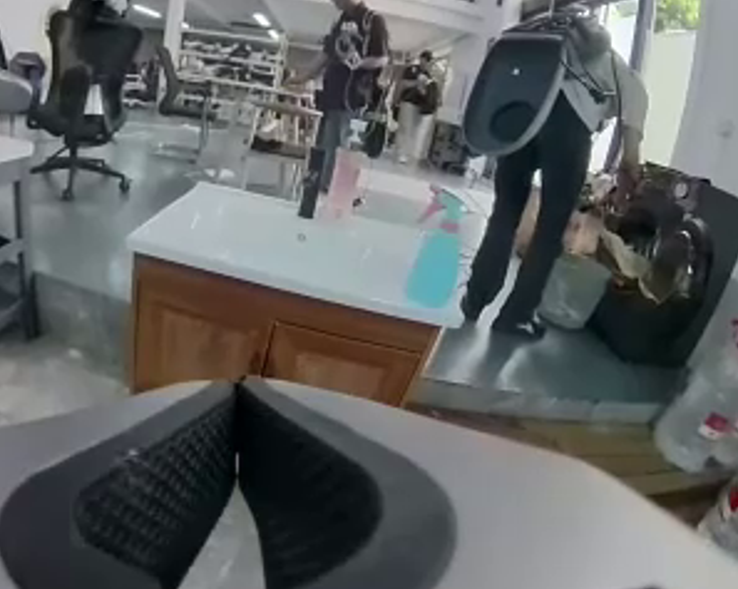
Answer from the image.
The camera is separated from the spray bottle at (438, 264) by 0.69 m.
The camera is separated from pixel (105, 137) by 1.62 m.
The camera is separated from pixel (530, 376) by 1.58 m.
The camera is separated from pixel (490, 269) by 1.79 m.
The camera is separated from pixel (460, 364) by 1.53 m.
The camera is separated from pixel (508, 135) by 1.23 m.
Along the camera's viewing axis, pixel (533, 85) is 1.15 m out.
distance from pixel (530, 376) to the spray bottle at (438, 264) is roughly 1.10 m
